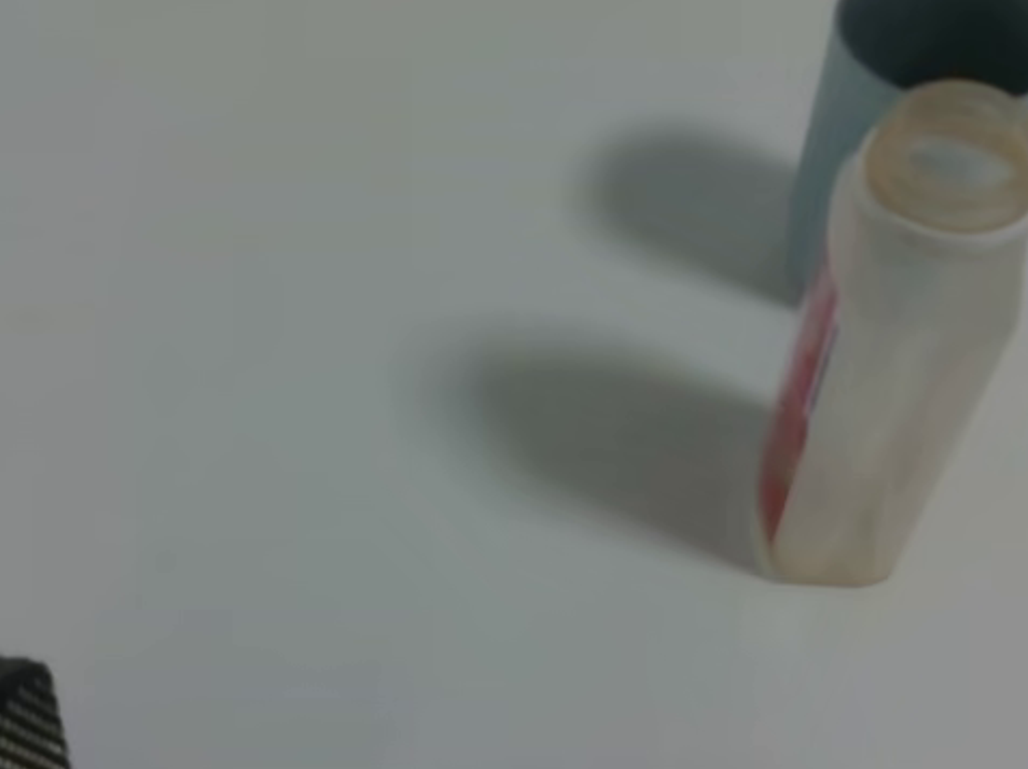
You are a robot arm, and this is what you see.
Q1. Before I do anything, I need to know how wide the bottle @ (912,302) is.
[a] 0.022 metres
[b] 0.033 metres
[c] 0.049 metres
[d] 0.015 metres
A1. c

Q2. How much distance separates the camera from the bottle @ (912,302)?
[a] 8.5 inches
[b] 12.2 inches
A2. b

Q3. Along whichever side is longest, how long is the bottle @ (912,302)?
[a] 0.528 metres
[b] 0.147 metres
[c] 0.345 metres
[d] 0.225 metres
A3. b

